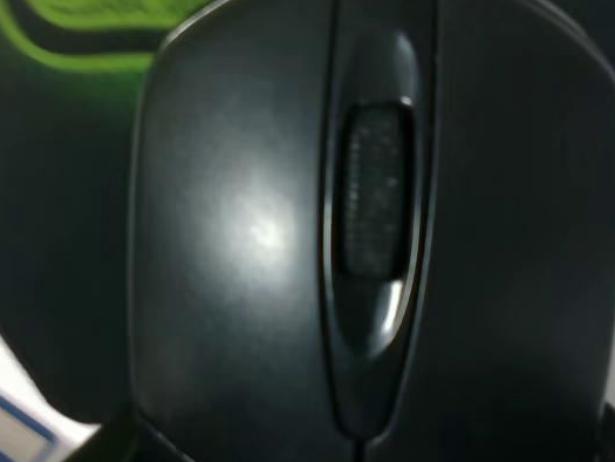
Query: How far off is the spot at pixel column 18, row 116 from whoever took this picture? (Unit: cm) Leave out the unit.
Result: 20.6
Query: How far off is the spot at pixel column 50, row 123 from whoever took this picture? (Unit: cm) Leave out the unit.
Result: 20.5
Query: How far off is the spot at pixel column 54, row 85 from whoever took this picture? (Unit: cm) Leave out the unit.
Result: 20.2
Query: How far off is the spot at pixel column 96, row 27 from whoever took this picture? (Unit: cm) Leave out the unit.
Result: 19.6
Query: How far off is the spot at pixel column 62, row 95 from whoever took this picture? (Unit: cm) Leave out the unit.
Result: 20.2
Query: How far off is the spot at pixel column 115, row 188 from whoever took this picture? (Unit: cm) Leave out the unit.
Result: 20.8
